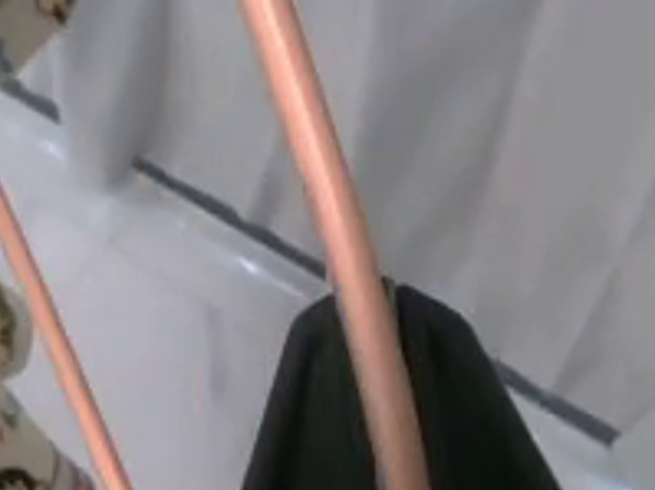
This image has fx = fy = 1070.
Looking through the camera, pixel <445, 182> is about 115 cm away.
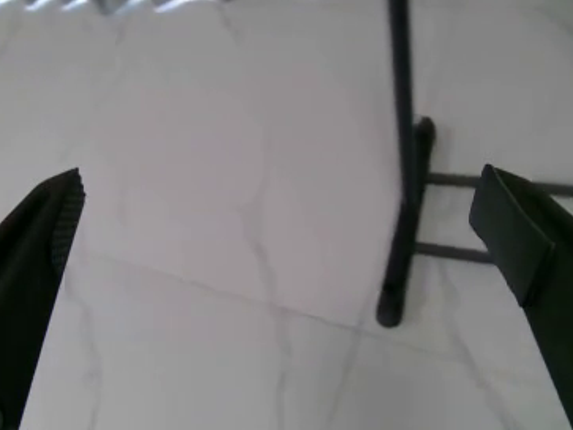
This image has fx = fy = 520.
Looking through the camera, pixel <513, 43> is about 107 cm away.
